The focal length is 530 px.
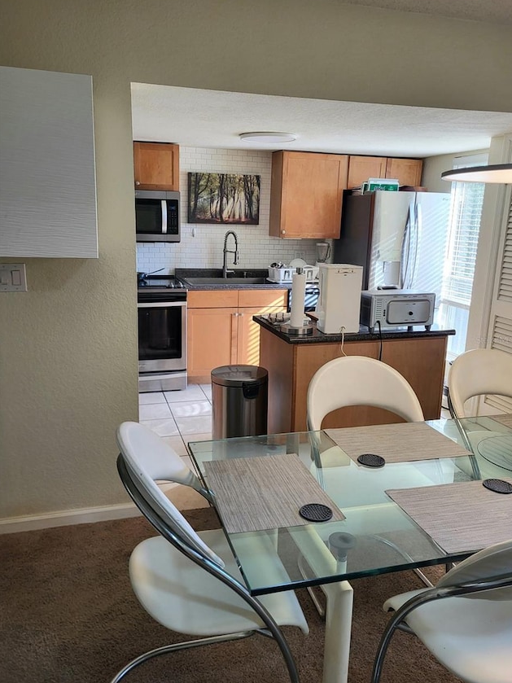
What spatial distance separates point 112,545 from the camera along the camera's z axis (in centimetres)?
243

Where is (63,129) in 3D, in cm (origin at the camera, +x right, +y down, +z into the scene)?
(-73, -80, 202)

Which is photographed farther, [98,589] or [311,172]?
[311,172]

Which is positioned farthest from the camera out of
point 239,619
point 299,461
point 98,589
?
point 98,589

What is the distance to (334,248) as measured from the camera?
5309mm

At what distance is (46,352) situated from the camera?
2411 mm

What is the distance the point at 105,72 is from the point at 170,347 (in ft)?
8.47

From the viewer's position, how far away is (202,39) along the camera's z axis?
230cm

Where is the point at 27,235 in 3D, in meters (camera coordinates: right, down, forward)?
(-0.88, -0.41, 2.05)

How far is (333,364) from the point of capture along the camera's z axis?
2.33 metres

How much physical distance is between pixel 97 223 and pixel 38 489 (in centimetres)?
129

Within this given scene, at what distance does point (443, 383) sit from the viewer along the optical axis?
3.15m

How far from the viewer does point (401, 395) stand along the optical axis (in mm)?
2330

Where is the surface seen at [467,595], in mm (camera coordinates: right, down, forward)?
(529, 634, 1331)

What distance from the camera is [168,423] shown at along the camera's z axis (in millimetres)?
3877

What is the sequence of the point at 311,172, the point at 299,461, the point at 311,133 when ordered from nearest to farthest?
1. the point at 299,461
2. the point at 311,133
3. the point at 311,172

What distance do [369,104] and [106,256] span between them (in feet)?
4.87

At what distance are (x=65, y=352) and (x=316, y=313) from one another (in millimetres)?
1408

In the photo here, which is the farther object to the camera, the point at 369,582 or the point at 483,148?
the point at 483,148

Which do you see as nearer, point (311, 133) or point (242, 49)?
point (242, 49)

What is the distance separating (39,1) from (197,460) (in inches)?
74.3

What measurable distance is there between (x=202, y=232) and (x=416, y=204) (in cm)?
196

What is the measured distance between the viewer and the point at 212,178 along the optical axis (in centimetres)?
498
